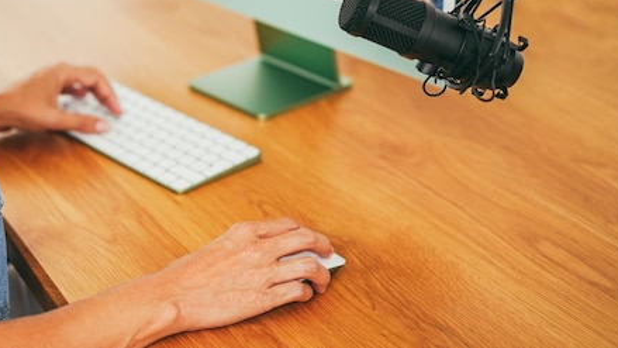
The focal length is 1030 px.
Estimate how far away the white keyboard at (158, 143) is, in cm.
117.0
